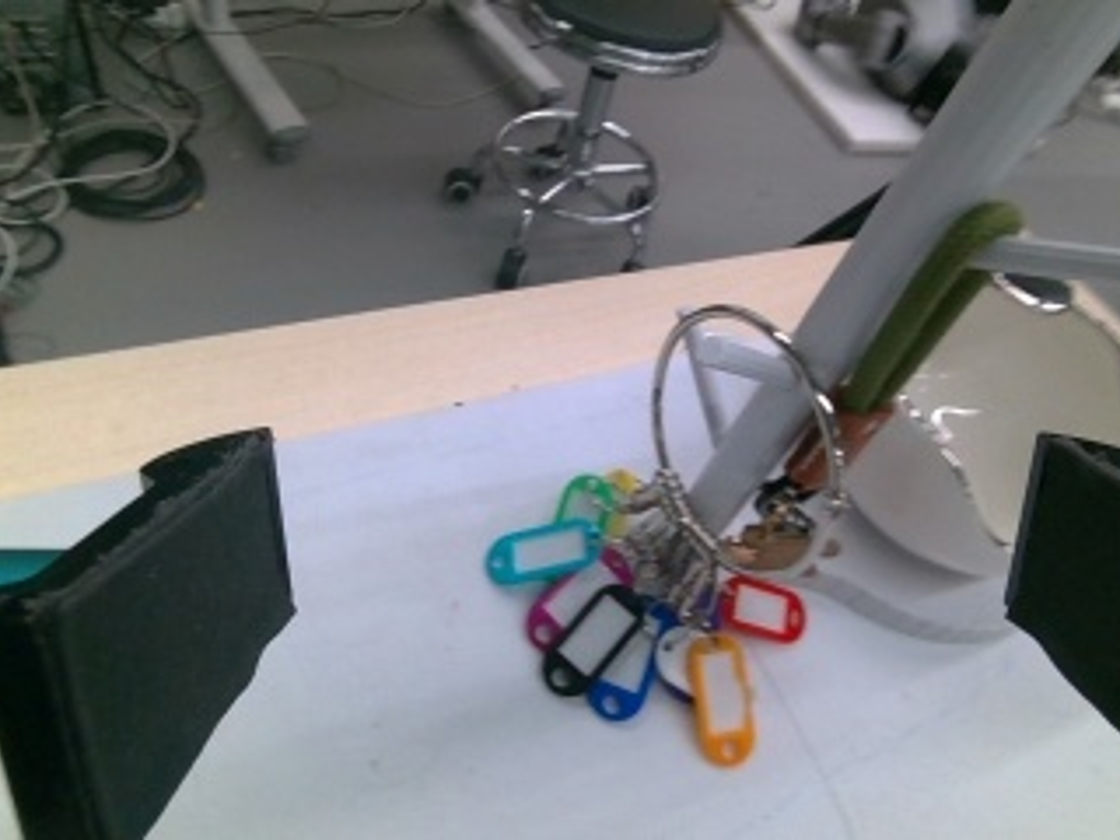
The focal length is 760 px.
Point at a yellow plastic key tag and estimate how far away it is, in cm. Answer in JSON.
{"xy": [715, 656], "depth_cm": 28.9}
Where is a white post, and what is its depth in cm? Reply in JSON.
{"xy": [1058, 36], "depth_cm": 13.9}
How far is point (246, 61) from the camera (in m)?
1.449
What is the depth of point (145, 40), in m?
1.510
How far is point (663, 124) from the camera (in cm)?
177.0
